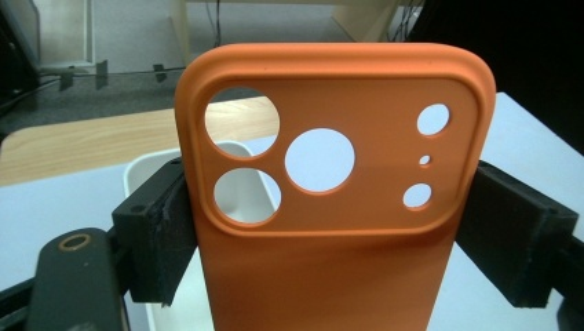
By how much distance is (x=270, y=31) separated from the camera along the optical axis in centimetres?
195.8

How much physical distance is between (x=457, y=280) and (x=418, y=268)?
28.2cm

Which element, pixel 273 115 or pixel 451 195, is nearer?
pixel 451 195

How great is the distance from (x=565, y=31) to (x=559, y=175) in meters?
0.886

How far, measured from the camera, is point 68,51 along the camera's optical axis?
1.465 m

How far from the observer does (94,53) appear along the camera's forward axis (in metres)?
1.516

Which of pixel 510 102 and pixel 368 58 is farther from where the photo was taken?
pixel 510 102

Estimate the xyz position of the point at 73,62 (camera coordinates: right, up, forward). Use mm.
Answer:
(-1045, 492, 1419)

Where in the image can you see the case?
(338, 200)

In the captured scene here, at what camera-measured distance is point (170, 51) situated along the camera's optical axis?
1.638 m

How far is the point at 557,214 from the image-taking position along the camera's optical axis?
0.064 m

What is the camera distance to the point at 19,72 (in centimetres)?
114.7

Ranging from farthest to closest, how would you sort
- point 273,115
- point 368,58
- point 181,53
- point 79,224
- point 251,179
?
point 181,53
point 273,115
point 79,224
point 251,179
point 368,58

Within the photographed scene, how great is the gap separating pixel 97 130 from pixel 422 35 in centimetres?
145.3

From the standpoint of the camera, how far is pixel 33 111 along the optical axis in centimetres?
120.6

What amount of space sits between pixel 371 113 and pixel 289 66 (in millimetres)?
22

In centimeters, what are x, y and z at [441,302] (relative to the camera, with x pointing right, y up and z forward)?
(15.0, -13.8, 29.8)

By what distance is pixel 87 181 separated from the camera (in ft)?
1.031
